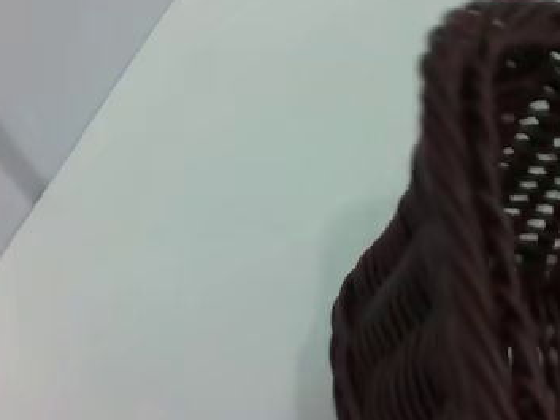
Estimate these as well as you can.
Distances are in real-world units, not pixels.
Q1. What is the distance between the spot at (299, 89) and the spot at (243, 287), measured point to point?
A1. 107mm

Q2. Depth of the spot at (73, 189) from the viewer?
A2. 453mm

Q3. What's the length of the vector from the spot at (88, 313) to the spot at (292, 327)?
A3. 92mm

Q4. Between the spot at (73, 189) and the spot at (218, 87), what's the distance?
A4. 85mm

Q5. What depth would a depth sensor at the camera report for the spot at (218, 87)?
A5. 471mm

